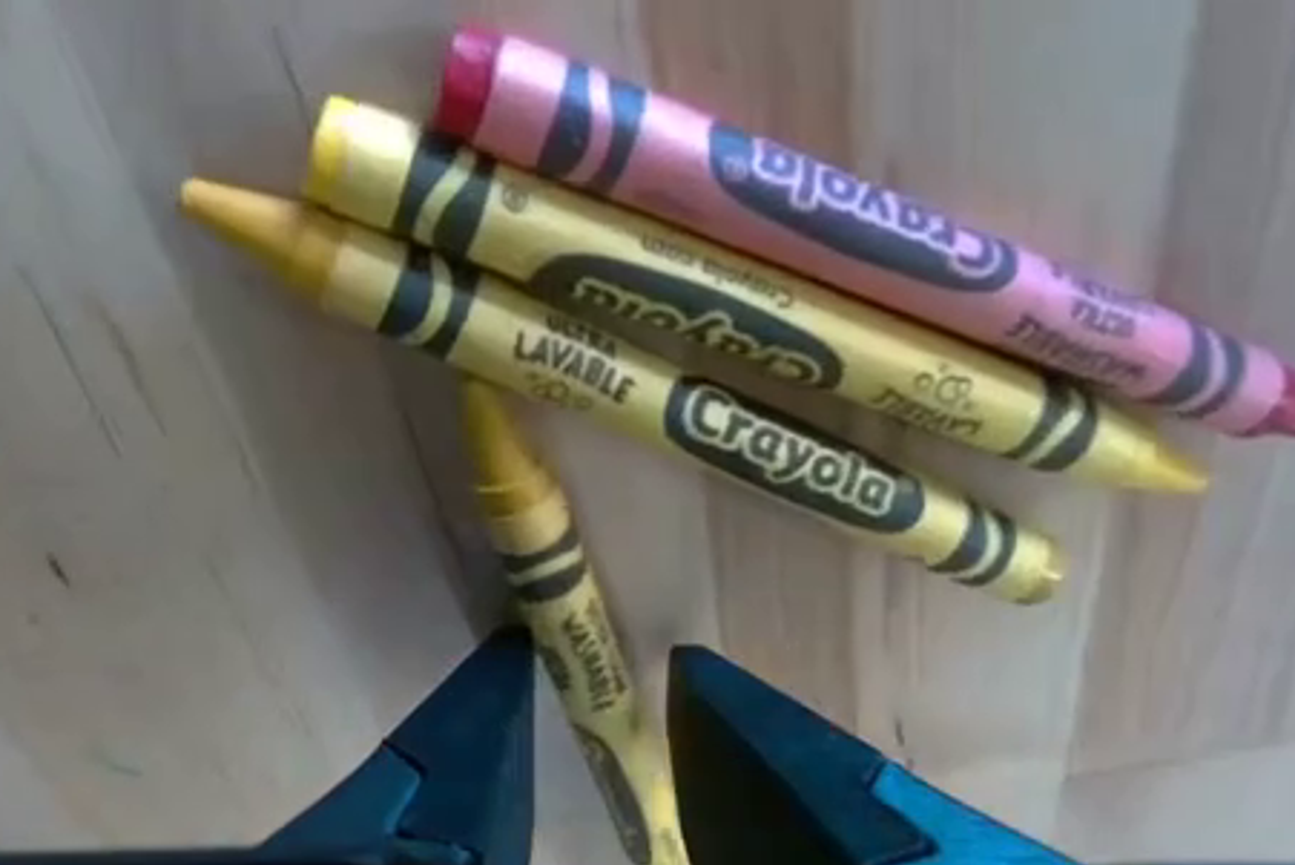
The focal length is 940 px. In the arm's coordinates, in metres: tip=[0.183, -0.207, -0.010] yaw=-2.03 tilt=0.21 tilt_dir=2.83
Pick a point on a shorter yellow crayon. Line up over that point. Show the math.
Shorter yellow crayon: pixel (567, 610)
Where the gripper would land: (620, 678)
Offset right in the picture: about -0.007 m
Offset up in the picture: about 0.012 m
Picture right, in the arm's axes = (cos(yaw), sin(yaw)) = (cos(-2.03), sin(-2.03)) = (-0.443, -0.896)
Picture up, in the arm's axes = (-sin(yaw), cos(yaw)) = (0.896, -0.443)
Move = offset right * picture right + offset up * picture up = -0.007 * (-0.443, -0.896) + 0.012 * (0.896, -0.443) = (0.014, 0.001) m
Goal = tip + move = (0.183, -0.207) + (0.014, 0.001) = (0.197, -0.206) m
Length of the move = sqrt(0.014^2 + 0.001^2) = 0.014 m
Lined up to begin with (within 0.02 m)? 0.014 < 0.02, so yes
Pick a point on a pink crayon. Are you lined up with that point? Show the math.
Pink crayon: pixel (888, 237)
Where the gripper would land: (620, 678)
Offset right in the picture: about 0.020 m
Offset up in the picture: about 0.052 m
Picture right, in the arm's axes = (cos(yaw), sin(yaw)) = (cos(-2.03), sin(-2.03)) = (-0.443, -0.896)
Picture up, in the arm's axes = (-sin(yaw), cos(yaw)) = (0.896, -0.443)
Move = offset right * picture right + offset up * picture up = 0.020 * (-0.443, -0.896) + 0.052 * (0.896, -0.443) = (0.038, -0.041) m
Goal = tip + move = (0.183, -0.207) + (0.038, -0.041) = (0.221, -0.248) m
Length of the move = sqrt(0.038^2 + (-0.041)^2) = 0.056 m
Lined up (within 0.02 m)? 0.056 >= 0.02, so no
